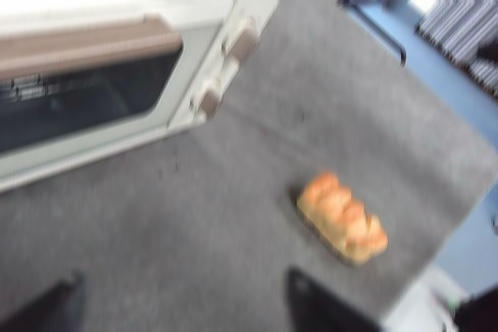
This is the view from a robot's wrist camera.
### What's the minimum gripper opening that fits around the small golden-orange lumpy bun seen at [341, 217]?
Close to 2.3 inches.

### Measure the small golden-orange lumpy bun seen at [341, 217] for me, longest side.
close to 4.1 inches

